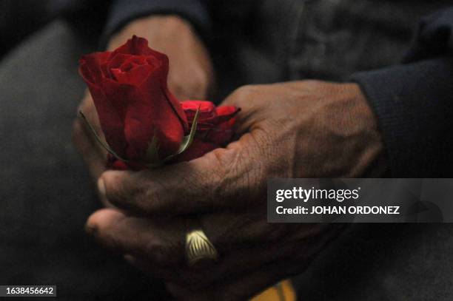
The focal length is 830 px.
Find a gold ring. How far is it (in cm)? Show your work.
Position in the image: (199, 248)
Opposite edges: (189, 231), (206, 260)
Size in pixels = √((206 − 189)² + (260 − 231)²) = 34 px
True size ≈ 1.9 cm
Distance = focal length × true size / size in pixels = 830 × 1.9 / 34 = 46.4 cm
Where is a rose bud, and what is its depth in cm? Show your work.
Position in the image: (135, 103)
Opposite edges: (115, 50), (159, 164)
Size in pixels = √((159 − 115)² + (164 − 50)²) = 122 px
True size ≈ 6.0 cm
Distance = focal length × true size / size in pixels = 830 × 6.0 / 122 = 40.8 cm
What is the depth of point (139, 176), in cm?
44.9
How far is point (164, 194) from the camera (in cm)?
44.6
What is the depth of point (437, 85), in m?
0.489
